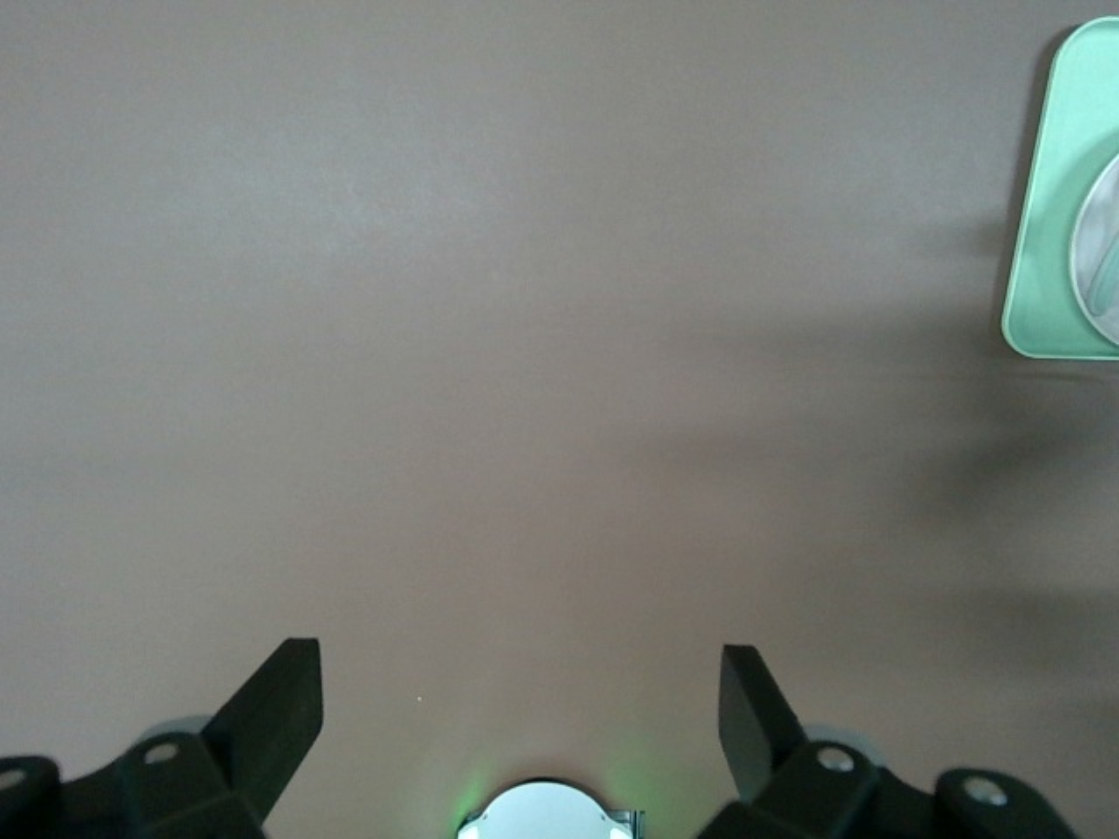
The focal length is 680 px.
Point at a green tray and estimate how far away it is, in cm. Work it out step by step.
Pixel: (1046, 324)
Opposite edges: (1060, 48), (1060, 357)
Span in pixels = 357 − 48 = 309 px
Physical span ≈ 25.0 cm
Depth = focal length × physical span / span in pixels = 680 × 25.0 / 309 = 55.0 cm
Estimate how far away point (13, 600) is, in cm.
66.8
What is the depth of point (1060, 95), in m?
0.543
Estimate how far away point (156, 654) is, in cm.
68.2
